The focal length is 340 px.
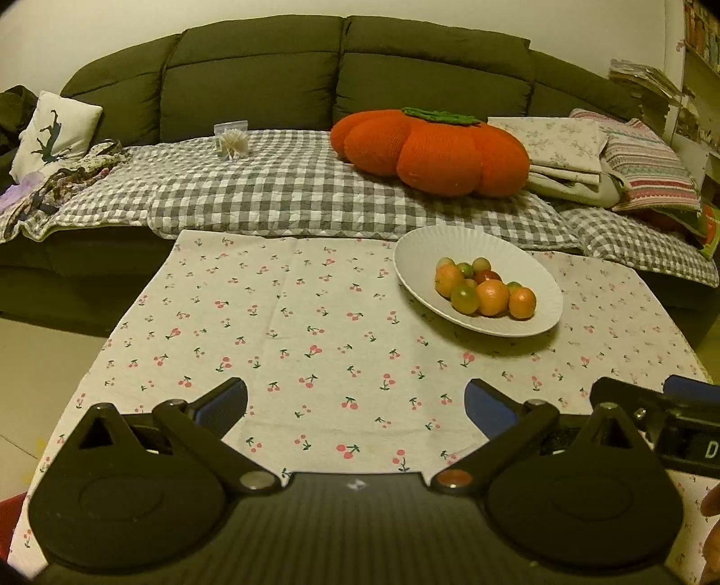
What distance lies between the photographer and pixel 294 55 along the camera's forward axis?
787 millimetres

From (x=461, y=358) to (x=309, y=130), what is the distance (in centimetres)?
82.5

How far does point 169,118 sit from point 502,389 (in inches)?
45.13

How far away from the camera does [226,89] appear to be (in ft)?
2.655

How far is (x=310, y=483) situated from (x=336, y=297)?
1.076 feet

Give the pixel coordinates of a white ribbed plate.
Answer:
(536, 288)

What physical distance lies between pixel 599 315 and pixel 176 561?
510 mm

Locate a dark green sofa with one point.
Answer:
(342,72)

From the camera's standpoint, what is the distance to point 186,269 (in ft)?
1.358

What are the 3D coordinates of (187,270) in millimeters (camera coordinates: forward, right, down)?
(412, -227, -43)

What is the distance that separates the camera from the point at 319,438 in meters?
0.248

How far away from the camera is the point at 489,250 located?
1.429ft

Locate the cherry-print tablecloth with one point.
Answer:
(293, 324)

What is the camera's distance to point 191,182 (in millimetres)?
489

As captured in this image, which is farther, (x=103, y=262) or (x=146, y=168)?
(x=146, y=168)

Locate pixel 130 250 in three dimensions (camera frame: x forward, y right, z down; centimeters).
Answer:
(49.4, -39.9, -9.1)

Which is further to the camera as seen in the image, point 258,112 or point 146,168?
point 258,112

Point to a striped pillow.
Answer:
(644, 167)

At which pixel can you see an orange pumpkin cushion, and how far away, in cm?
[432,149], 44.4 cm

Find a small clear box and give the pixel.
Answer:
(232, 140)

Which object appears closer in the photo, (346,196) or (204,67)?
(346,196)

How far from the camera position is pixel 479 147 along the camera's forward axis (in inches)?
18.11

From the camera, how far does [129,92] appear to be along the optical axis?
768 mm
